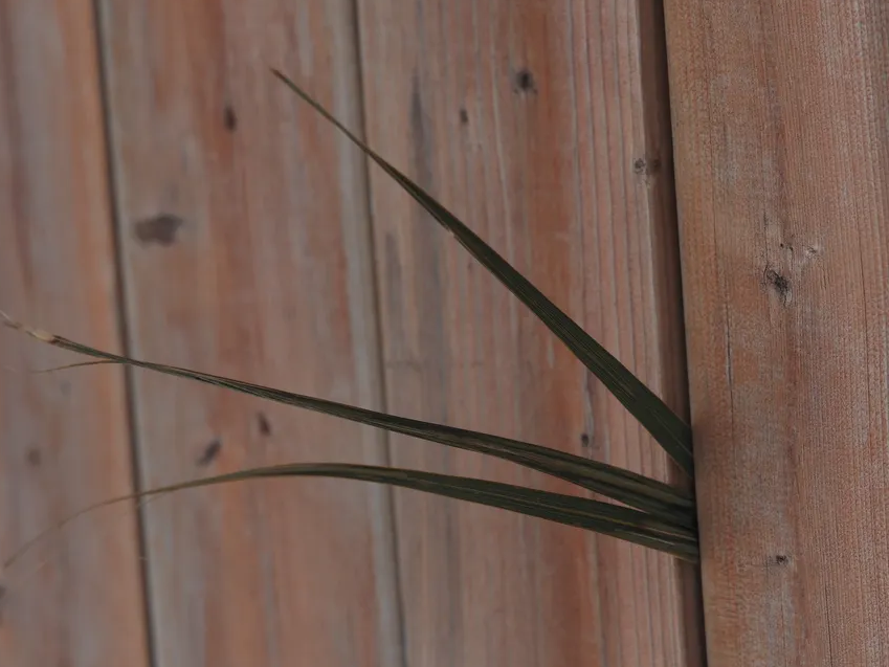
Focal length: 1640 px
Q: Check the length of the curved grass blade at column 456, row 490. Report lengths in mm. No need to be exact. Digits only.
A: 339
